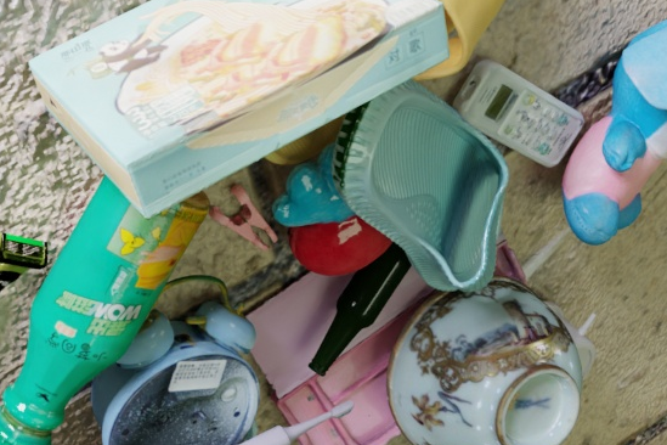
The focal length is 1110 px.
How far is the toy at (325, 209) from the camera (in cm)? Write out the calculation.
Edges: (297, 166), (356, 272)
Physical size ≈ 8.4 cm
Apparent size = √((356 - 297)² + (272 - 166)²) = 121 px
Distance from the camera = focal length × physical size / apparent size = 1110 × 8.4 / 121 = 77.1 cm
